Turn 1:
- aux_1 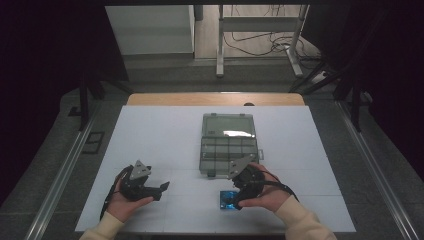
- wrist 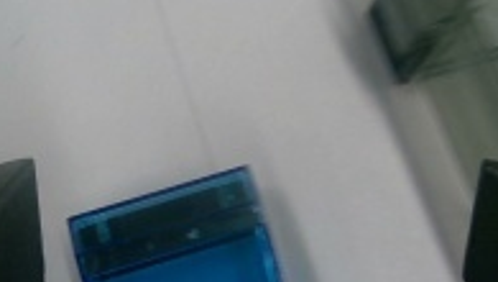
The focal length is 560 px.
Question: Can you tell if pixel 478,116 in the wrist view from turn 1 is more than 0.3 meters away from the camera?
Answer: No.

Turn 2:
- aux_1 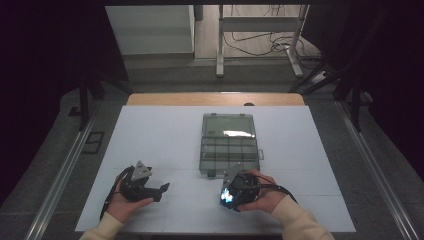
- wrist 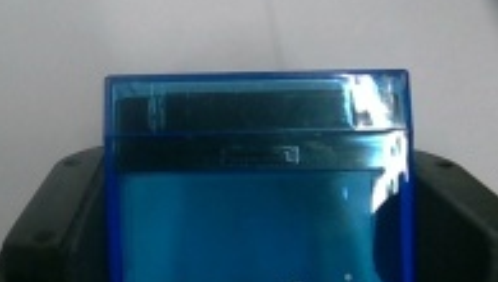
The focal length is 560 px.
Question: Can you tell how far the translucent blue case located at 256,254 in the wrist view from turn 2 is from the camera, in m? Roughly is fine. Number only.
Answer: 0.08

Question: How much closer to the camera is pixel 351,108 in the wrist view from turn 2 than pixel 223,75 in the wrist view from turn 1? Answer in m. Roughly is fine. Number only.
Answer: 0.10

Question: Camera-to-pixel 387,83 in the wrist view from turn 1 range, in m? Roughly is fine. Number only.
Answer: 0.18

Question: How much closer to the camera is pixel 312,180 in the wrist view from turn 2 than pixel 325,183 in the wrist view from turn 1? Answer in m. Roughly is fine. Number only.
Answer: 0.09

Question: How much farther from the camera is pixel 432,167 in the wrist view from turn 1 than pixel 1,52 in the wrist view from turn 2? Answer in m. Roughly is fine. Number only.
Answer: 0.05

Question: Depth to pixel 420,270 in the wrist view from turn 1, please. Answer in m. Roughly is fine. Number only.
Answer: 0.16

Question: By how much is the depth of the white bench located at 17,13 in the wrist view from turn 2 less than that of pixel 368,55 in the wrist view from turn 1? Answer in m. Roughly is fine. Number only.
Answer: 0.06

